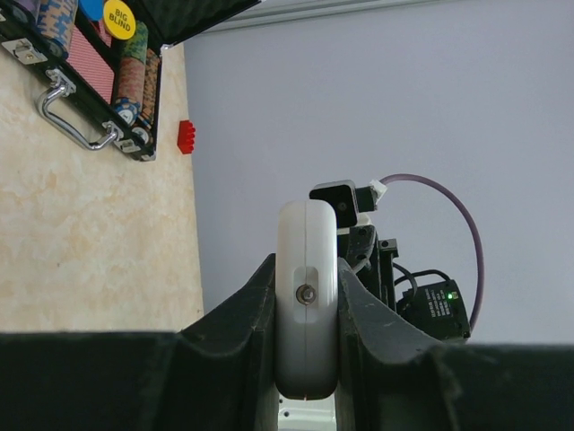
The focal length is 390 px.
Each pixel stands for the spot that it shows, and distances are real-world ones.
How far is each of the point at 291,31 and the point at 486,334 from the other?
81.3 centimetres

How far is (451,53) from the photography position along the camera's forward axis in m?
0.862

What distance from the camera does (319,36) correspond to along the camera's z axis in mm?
906

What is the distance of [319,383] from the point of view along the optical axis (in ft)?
0.314

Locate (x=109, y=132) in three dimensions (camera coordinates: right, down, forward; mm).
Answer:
(-222, -104, 496)

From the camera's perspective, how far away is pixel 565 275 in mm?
794

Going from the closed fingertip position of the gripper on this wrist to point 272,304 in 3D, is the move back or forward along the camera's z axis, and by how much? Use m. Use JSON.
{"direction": "back", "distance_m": 0.047}

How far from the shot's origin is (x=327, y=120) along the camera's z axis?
2.900ft

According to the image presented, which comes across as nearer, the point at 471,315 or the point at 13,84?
the point at 13,84

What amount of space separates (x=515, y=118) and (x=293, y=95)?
0.499m

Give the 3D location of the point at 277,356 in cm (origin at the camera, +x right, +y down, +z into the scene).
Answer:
(-0.2, 3.6, 9.9)

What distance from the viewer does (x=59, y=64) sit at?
399mm

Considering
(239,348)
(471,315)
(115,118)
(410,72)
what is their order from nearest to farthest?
(239,348) → (115,118) → (471,315) → (410,72)

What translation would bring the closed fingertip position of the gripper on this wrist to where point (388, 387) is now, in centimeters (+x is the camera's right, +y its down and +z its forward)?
(0.6, 0.4, -9.7)

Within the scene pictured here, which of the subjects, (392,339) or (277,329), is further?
(277,329)

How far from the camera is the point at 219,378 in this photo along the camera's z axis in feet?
0.159

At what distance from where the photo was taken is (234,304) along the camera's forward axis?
3.87 inches

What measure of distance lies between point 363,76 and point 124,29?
1.741 feet

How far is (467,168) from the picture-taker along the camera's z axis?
2.743ft

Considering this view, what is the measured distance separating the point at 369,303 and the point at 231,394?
0.055 m

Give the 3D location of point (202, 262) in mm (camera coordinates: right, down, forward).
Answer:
(-190, 106, 884)

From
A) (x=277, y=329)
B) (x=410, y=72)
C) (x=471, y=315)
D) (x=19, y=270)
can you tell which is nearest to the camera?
(x=277, y=329)

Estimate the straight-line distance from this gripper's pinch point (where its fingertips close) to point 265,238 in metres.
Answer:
0.729

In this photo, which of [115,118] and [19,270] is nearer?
[19,270]

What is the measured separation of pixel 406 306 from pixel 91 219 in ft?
1.255

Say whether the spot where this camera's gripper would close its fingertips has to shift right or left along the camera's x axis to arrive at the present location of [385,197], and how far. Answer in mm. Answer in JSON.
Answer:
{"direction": "right", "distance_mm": 211}

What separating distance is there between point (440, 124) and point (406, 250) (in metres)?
0.292
